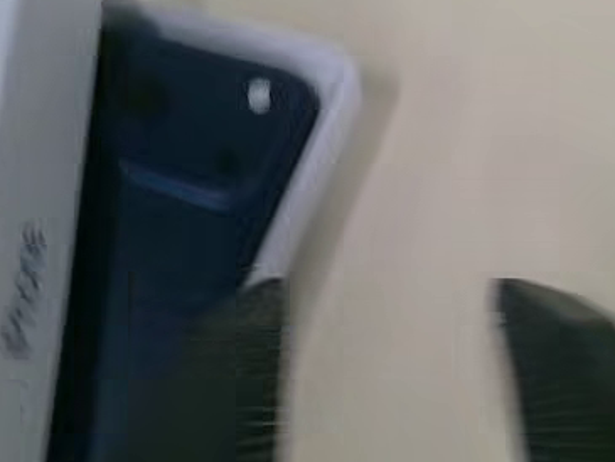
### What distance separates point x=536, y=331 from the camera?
approximately 8.4 cm

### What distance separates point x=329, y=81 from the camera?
approximately 18.0 cm

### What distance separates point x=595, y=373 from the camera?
approximately 6.9 cm

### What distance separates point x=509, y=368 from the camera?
approximately 9.4 cm

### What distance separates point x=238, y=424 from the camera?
approximately 6.7 cm

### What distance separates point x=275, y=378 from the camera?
approximately 8.1 cm

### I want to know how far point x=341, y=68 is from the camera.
approximately 18.1 cm

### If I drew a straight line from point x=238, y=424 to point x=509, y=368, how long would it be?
approximately 4.5 cm

